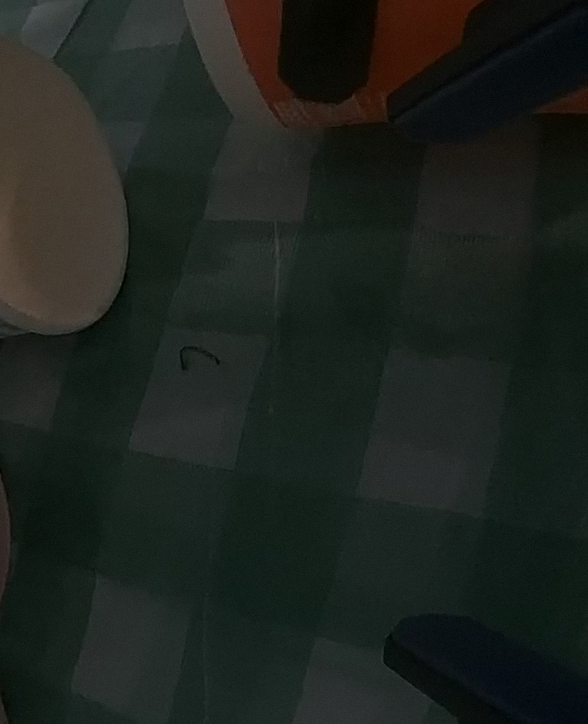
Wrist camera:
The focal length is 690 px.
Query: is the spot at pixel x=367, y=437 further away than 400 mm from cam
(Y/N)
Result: N
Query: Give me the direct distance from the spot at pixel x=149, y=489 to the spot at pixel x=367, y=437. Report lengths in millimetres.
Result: 59
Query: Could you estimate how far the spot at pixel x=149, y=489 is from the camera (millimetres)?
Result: 178
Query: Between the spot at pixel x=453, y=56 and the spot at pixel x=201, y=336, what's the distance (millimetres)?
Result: 111
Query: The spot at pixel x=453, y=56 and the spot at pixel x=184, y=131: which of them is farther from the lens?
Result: spot at pixel x=184, y=131
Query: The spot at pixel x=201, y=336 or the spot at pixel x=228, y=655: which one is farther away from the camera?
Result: spot at pixel x=201, y=336
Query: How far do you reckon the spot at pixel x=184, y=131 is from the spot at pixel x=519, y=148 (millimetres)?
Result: 104
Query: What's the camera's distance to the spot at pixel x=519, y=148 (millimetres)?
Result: 176
